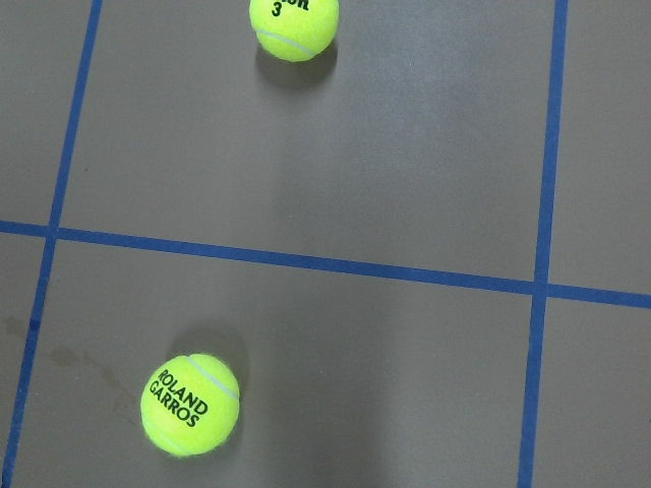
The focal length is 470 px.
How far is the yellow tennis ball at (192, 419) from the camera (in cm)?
31.3
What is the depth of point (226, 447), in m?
0.37
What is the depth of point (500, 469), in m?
0.34
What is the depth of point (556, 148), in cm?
36.5
